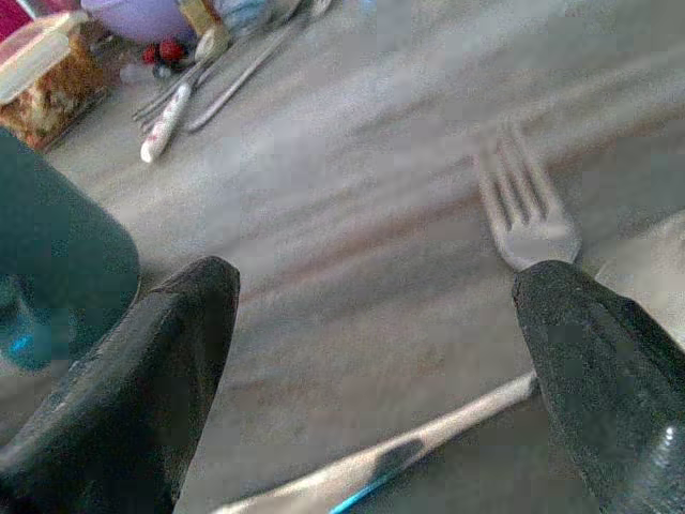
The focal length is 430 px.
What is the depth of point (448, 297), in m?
0.137
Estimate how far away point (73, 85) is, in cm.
39.2
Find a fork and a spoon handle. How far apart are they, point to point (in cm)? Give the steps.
Fork: pixel (524, 209), depth ≈ 14.5 cm
Spoon handle: pixel (429, 446), depth ≈ 11.3 cm
Difference across the image ≈ 7.6 cm
Depth difference = 14.5 - 11.3 = 3.2 cm
Distance = √(difference across the image² + depth difference²) = √(7.6² + 3.2²) = 8.2 cm
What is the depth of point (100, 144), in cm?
35.1
